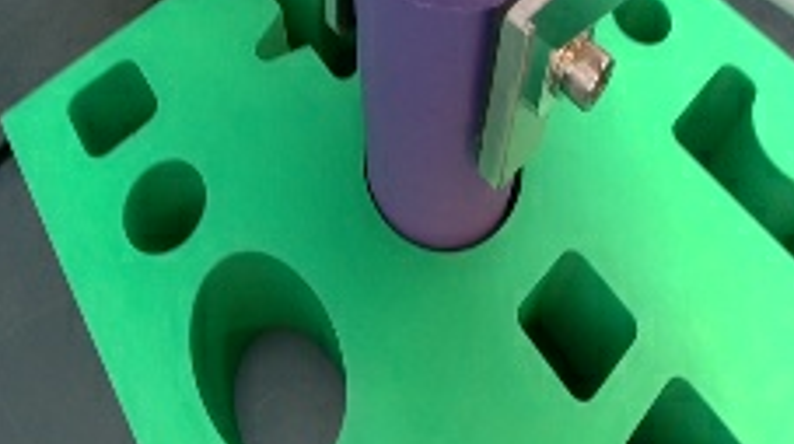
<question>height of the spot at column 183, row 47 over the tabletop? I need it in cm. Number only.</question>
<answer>4.6</answer>
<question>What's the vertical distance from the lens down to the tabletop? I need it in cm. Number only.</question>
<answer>19.9</answer>
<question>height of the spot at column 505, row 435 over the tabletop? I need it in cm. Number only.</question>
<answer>4.5</answer>
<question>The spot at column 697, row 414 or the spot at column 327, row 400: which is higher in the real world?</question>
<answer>spot at column 697, row 414</answer>
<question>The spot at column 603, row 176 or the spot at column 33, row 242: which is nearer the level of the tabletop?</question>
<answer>spot at column 33, row 242</answer>
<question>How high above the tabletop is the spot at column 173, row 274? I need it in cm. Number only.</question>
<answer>4.6</answer>
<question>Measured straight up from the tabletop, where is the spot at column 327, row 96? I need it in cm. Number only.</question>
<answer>4.4</answer>
